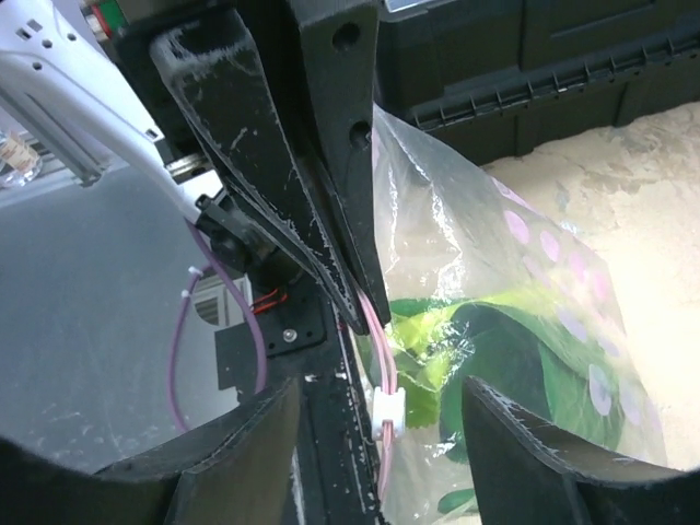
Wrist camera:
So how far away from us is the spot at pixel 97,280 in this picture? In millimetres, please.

596 millimeters

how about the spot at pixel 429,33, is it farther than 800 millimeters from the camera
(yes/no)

No

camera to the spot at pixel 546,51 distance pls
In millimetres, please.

419 millimeters

